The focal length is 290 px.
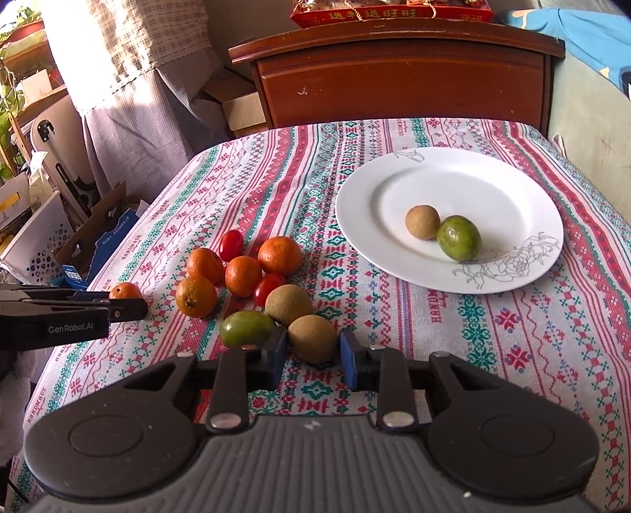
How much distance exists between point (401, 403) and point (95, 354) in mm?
247

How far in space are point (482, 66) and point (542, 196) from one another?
0.222 m

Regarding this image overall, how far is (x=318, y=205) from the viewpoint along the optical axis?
276 millimetres

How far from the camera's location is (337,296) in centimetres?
19.8

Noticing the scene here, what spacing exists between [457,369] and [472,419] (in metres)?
0.027

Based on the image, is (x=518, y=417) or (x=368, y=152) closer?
(x=518, y=417)

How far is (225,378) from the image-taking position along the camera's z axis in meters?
0.074

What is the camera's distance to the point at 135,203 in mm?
593

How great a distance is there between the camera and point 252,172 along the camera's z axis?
36.5 cm

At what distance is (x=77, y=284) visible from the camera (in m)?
0.456

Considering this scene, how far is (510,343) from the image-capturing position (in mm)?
141

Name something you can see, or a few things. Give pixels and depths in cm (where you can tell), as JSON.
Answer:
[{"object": "brown wooden cabinet", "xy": [394, 79], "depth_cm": 33.6}, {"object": "tan round fruit", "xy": [314, 337], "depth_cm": 13.8}, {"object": "white plate", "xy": [513, 186], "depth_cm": 22.9}, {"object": "white basket", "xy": [36, 249]}, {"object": "green fruit", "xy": [458, 238], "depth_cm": 17.5}]

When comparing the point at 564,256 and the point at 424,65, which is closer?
the point at 564,256

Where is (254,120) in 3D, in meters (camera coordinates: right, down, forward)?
(-0.117, -0.300, 0.552)

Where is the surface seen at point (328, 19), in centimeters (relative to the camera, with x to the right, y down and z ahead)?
(3.5, -50.1, 44.2)

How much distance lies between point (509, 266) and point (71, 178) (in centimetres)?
92.0

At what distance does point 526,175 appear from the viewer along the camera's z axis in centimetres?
22.7

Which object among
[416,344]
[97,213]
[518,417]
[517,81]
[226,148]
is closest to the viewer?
[518,417]
